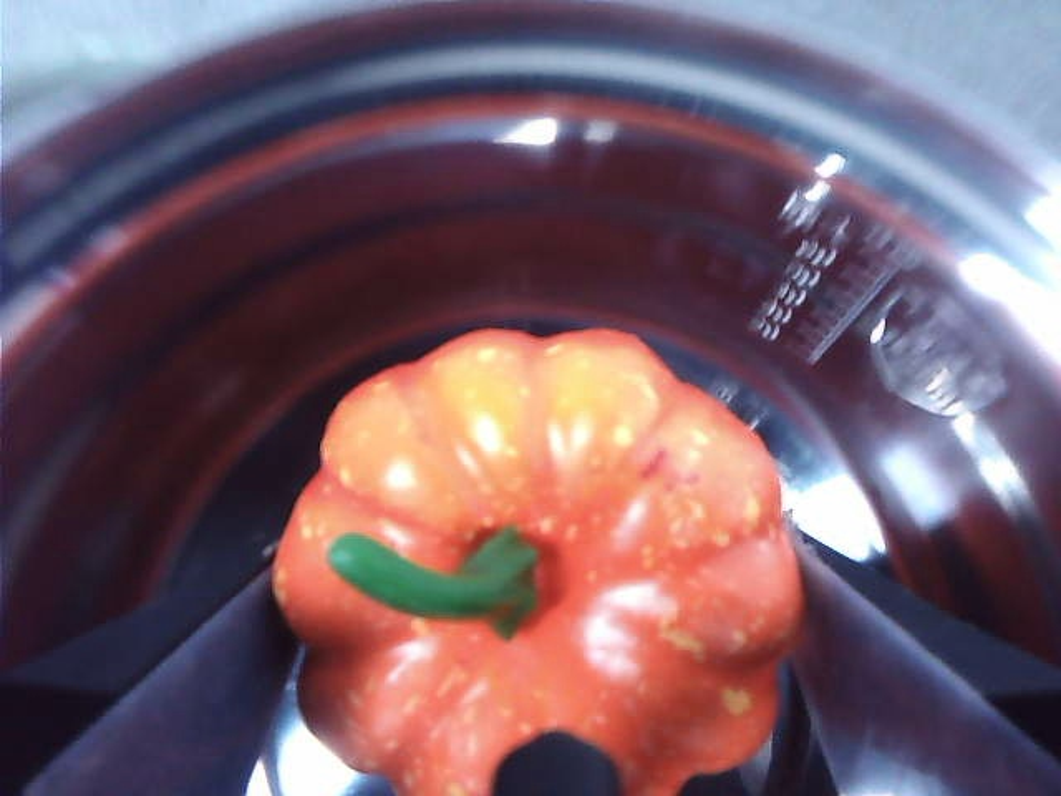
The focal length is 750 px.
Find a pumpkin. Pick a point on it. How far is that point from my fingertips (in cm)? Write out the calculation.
Where the fingertips would meet: at (543, 539), depth ≈ 13.4 cm
Pumpkin: at (547, 549), depth ≈ 10.3 cm
Forward = object depth − fingertip depth = 10.3 − 13.4 = -3.1 cm
Right of the fingertips ≈ 0.1 cm
Down from the fingertips ≈ -0.5 cm
Distance = √(forward² + right² + down²) = √((-3.1)² + 0.1² + (-0.5)²) = 3.1 cm
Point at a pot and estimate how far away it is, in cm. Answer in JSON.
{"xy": [499, 184], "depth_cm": 16.9}
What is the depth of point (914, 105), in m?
0.143
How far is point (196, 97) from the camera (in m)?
0.148
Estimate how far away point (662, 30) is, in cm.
15.1
